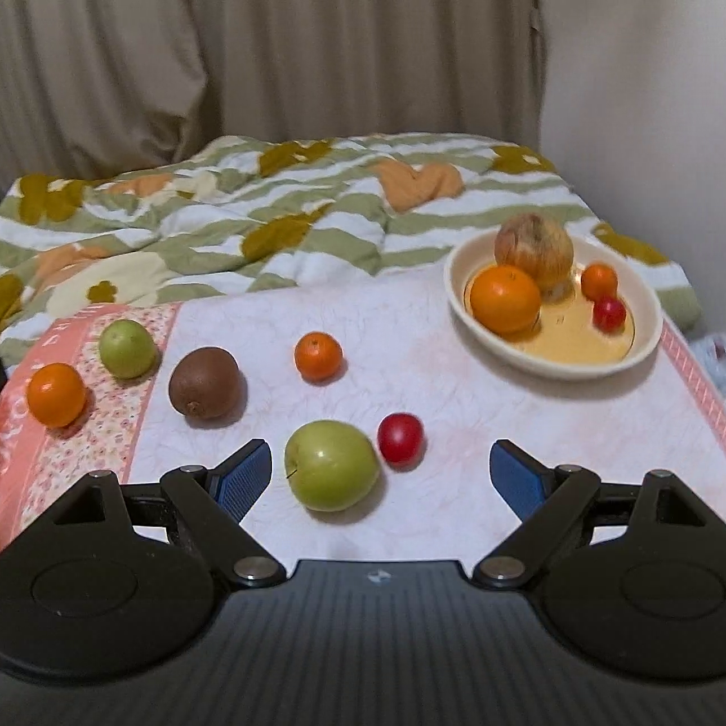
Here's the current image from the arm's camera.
Query: Suppose the image is mirrored top-to-bottom; is the green apple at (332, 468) then positioned lower in it than the small red fruit at (611, 313)?
Result: no
Query: Looking through the back of a transparency of this image, is the small red fruit at (611, 313) on the right or left of the green apple?
Result: left
Query: With x counting up from the image's left edge, would assigning the green apple's x to the small red fruit at (611, 313) by mistake give an x that is too small or too large?
Result: too small
